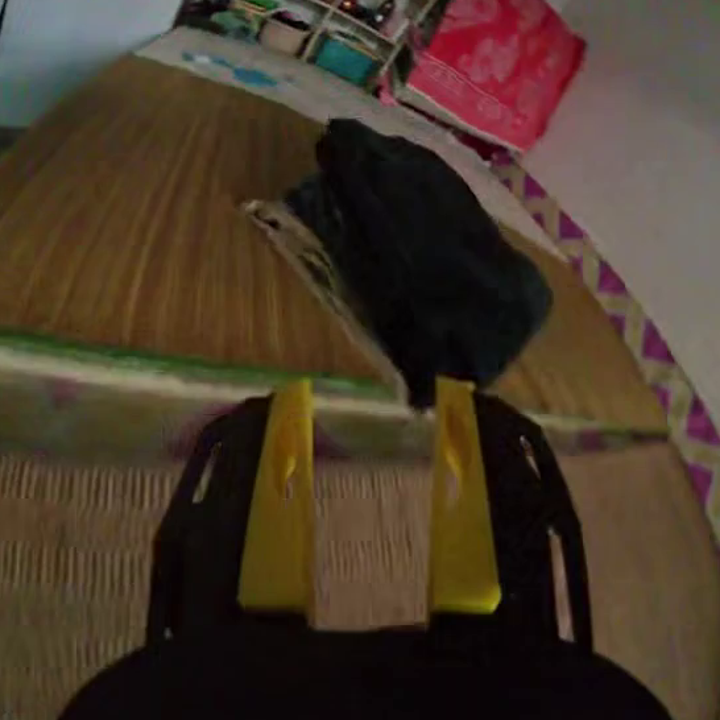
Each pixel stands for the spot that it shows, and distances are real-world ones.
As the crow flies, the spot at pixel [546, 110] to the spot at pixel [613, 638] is 292.7 centimeters.
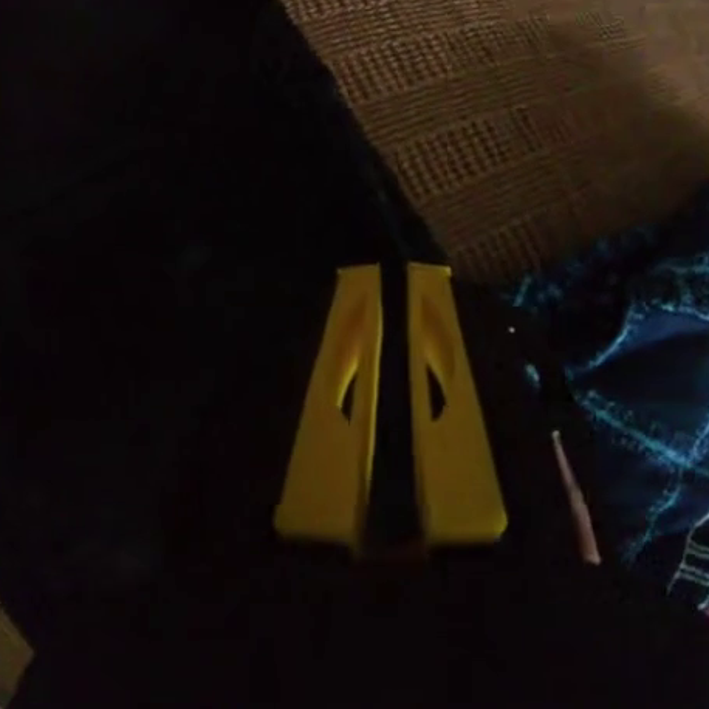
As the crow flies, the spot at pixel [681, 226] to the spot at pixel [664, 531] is 20.6 centimeters.
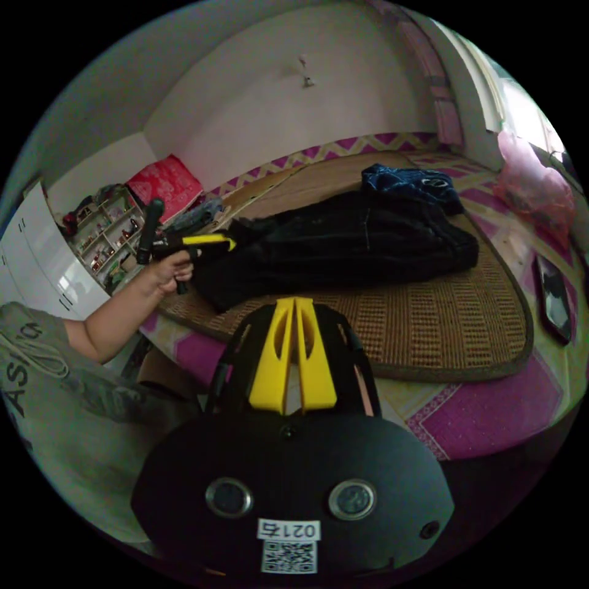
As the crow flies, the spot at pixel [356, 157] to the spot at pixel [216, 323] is 187.1 centimeters.
